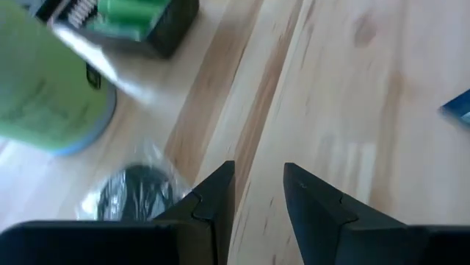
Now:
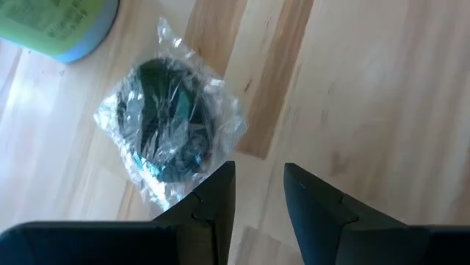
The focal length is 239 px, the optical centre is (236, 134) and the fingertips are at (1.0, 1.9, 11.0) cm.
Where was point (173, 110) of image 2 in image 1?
[150, 212]
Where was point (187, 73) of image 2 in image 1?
[164, 181]
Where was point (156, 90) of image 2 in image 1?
[137, 192]
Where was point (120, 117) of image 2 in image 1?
[101, 212]
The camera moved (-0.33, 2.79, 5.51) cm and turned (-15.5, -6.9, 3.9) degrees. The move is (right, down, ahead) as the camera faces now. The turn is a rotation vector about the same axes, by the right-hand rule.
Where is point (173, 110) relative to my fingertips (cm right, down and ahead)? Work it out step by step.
Same point in image 1: (150, 212)
Lens distortion: small
With the camera's turn undone = (150, 212) rotated by (15.5, 6.9, -3.9) degrees = (188, 148)
Disparity in y = 148 - 110 = 38 px
Pixels from centre = 148 - 134 = 14 px
Depth = (focal length * move down - pixels from centre * move ahead) / disparity = (239 * 2.79 - 14 * 5.51) / 38 = (666.81 - 77.14) / 38 = 589.67 / 38 = 15.5 cm
Right of the camera = (x - centre x) * depth / focal length = (173 - 236) * 15.5 / 239 = -4.1 cm
Down from the camera = (y - centre y) * depth / focal length = (110 - 134) * 15.5 / 239 = -1.6 cm
Offset = (right, down, depth) - fingertips = (-4.1, -1.6, 15.5) - (1.0, 1.9, 11.0) = (-5.1, -3.5, 4.5) cm
Between the fingers? no
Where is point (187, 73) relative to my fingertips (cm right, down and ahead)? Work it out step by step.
Same point in image 1: (164, 181)
Lens distortion: small
With the camera's turn undone = (164, 181) rotated by (15.5, 6.9, -3.9) degrees = (197, 119)
Disparity in y = 119 - 73 = 46 px
Pixels from centre = 119 - 134 = -15 px
Depth = (focal length * move down - pixels from centre * move ahead) / disparity = (239 * 2.79 - (-15) * 5.51) / 46 = (666.81 - (-82.65)) / 46 = 749.46 / 46 = 16.3 cm
Right of the camera = (x - centre x) * depth / focal length = (187 - 236) * 16.3 / 239 = -3.3 cm
Down from the camera = (y - centre y) * depth / focal length = (73 - 134) * 16.3 / 239 = -4.2 cm
Offset = (right, down, depth) - fingertips = (-3.3, -4.2, 16.3) - (1.0, 1.9, 11.0) = (-4.3, -6.1, 5.3) cm
Between the fingers? no
